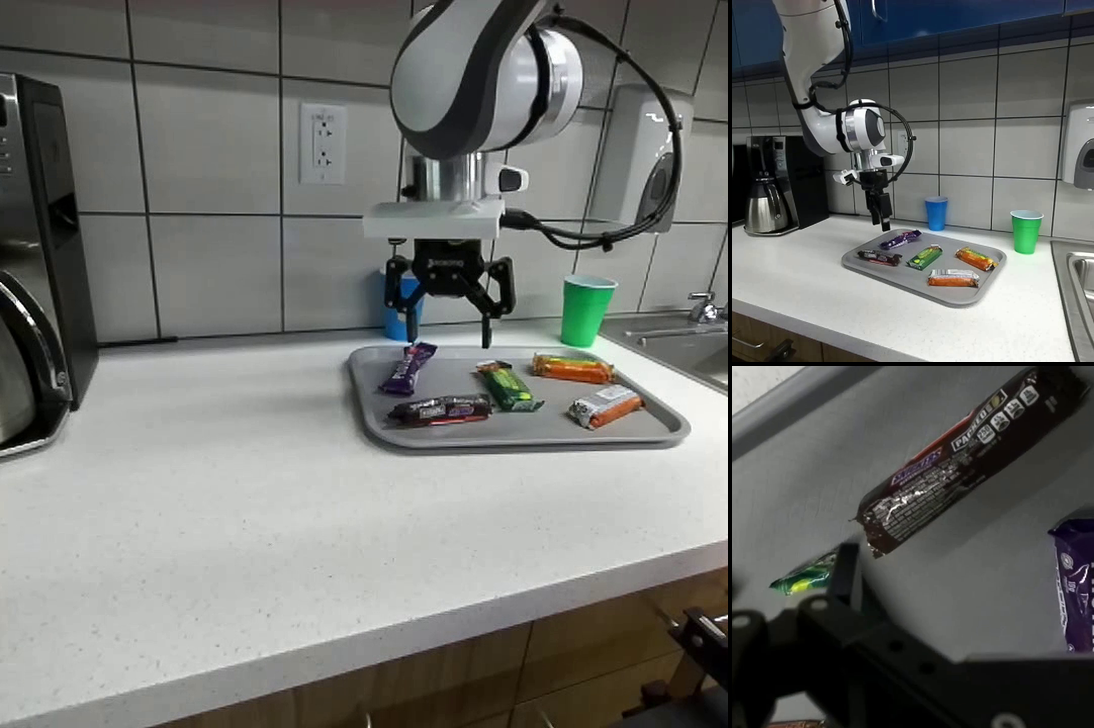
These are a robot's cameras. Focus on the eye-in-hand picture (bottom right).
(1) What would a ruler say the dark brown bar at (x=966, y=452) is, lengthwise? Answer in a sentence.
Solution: The object referred to as the dark brown bar at (x=966, y=452) is roughly 13.1 centimeters long.
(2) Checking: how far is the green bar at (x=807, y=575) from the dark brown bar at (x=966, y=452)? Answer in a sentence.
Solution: Measured point to point, the green bar at (x=807, y=575) and the dark brown bar at (x=966, y=452) are 12.1 centimeters apart.
